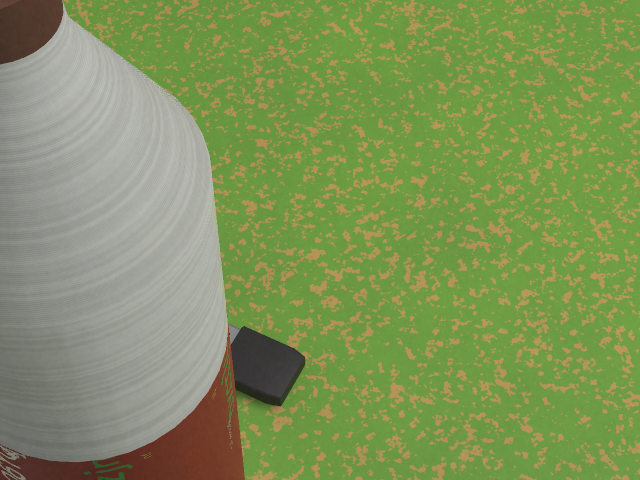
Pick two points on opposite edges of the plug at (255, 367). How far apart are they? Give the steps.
True span ~ 2.8 cm
Endpoints: (244, 393), (269, 337)
Span in pixels = sqrt((269 - 244)**2 + (393 - 337)**2) = 61 px
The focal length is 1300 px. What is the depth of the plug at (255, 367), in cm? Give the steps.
Depth = focal length * true span / span in pixels = 1300 * 2.8 / 61 = 59.7 cm
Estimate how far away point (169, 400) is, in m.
0.37
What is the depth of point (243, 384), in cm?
55.9
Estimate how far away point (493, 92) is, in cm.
66.3
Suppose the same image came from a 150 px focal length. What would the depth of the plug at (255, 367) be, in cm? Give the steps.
Depth = focal length * true span / span in pixels = 150 * 2.8 / 61 = 6.9 cm
